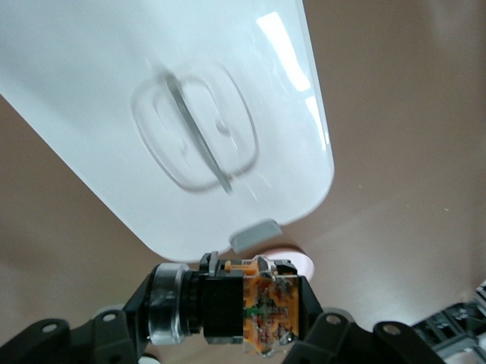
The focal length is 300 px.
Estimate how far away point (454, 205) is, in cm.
70.2
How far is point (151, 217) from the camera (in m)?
0.309
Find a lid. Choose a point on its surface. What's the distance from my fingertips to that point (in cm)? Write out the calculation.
Where the fingertips would meet: pixel (226, 296), depth ≈ 16.4 cm
Lid: pixel (181, 106), depth ≈ 24.7 cm
Ahead = object depth - fingertip depth = 24.7 - 16.4 = 8.3 cm
Right of the fingertips ≈ -4.4 cm
Down from the fingertips ≈ -12.9 cm
Distance = √(ahead² + right² + down²) = √(8.3² + (-4.4)² + (-12.9)²) = 16.0 cm
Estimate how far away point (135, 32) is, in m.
0.209
